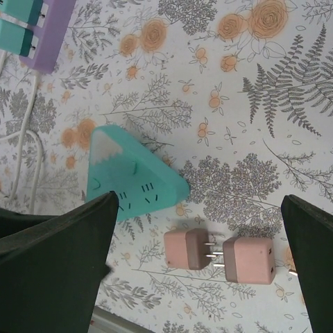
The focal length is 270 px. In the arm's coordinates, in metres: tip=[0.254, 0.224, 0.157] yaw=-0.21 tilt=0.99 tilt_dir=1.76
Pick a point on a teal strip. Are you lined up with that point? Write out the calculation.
Teal strip: at (10, 37)
Where the gripper would land if it went straight down: (273, 186)
Offset right in the picture ~ -0.364 m
Offset up in the picture ~ 0.208 m
Picture right, in the arm's axes = (cos(yaw), sin(yaw)) = (cos(-0.21), sin(-0.21)) = (0.978, -0.208)
Picture up, in the arm's axes = (-sin(yaw), cos(yaw)) = (0.208, 0.978)
Move = offset right * picture right + offset up * picture up = -0.364 * (0.978, -0.208) + 0.208 * (0.208, 0.978) = (-0.313, 0.279) m
Goal = tip + move = (0.254, 0.224) + (-0.313, 0.279) = (-0.059, 0.503) m
Distance to move = sqrt((-0.313)**2 + 0.279**2) = 0.419 m
Lined up (within 0.02 m)? 0.419 >= 0.02, so no
